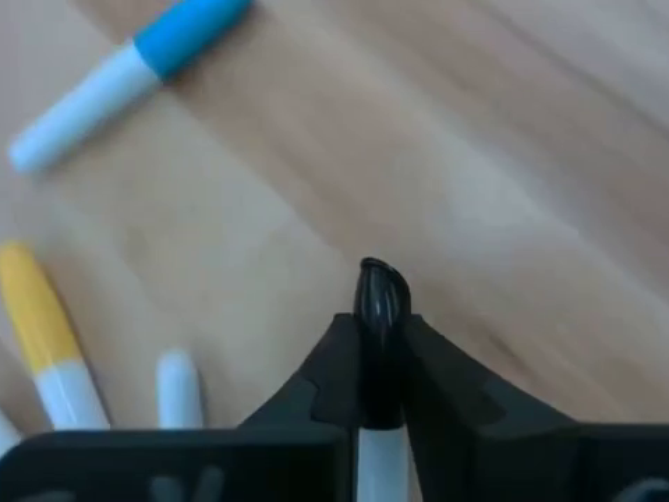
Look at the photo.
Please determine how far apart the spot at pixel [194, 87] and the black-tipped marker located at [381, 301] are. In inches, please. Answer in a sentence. Measured in 3D, the distance from the spot at pixel [194, 87] to the black-tipped marker located at [381, 301] is 3.2 inches.
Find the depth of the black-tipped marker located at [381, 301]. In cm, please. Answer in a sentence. From the viewpoint of this photo, the black-tipped marker located at [381, 301] is 10.2 centimeters away.
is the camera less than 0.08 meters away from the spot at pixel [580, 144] no
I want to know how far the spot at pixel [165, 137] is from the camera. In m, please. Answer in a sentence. Looking through the camera, the spot at pixel [165, 137] is about 0.128 meters away.
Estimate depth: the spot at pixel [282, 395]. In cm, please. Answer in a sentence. Relative to the camera, the spot at pixel [282, 395] sits at a depth of 6.8 centimeters.
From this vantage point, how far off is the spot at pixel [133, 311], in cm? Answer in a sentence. Relative to the camera, the spot at pixel [133, 311] sits at a depth of 12.2 centimeters.
